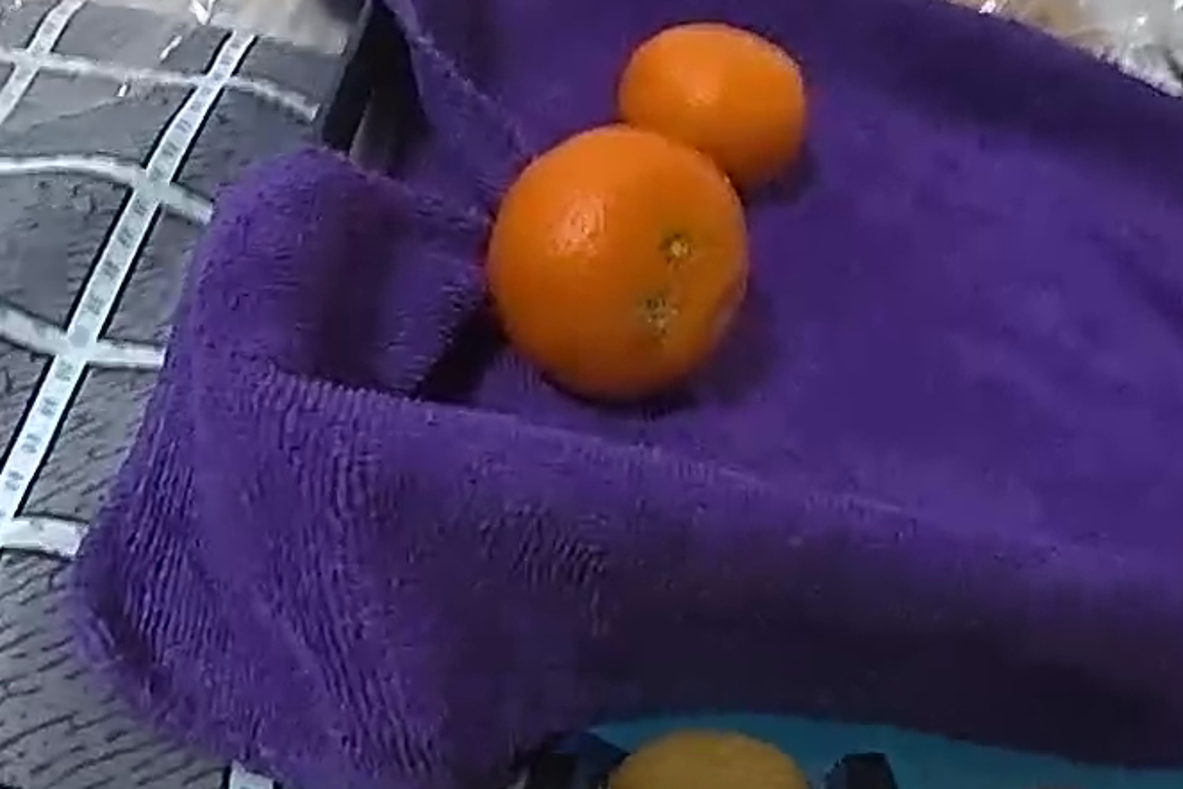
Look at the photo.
<question>In terms of the image's left and right, which way does the purple towel near (987,472) go to reach the large orange near (620,238)?</question>
<answer>Left</answer>
<question>Would the large orange near (620,238) be narrow enough to fit between fingers spread 70 mm apart? Reply YES or NO.</question>
<answer>YES</answer>
<question>When the purple towel near (987,472) is moved to the large orange near (620,238), is the motion up or down in the image?</question>
<answer>Up</answer>
